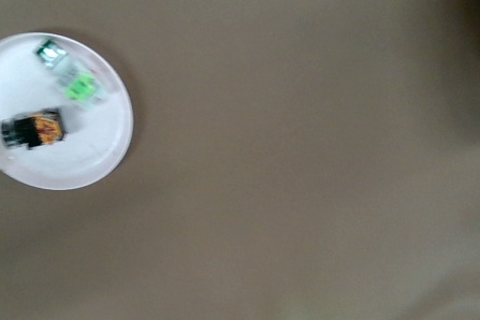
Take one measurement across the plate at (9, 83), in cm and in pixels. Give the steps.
Physical size ≈ 18.4 cm
Edge pixels: (48, 33), (48, 188)
Size in pixels = 188 − 33 = 155 px
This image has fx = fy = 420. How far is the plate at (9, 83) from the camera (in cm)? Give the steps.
Depth = focal length × physical size / size in pixels = 420 × 18.4 / 155 = 49.9 cm
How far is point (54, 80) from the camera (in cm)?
47.0
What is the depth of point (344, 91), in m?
0.502
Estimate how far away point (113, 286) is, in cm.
61.2
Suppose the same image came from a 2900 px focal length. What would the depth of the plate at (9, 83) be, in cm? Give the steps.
Depth = focal length × physical size / size in pixels = 2900 × 18.4 / 155 = 344.3 cm
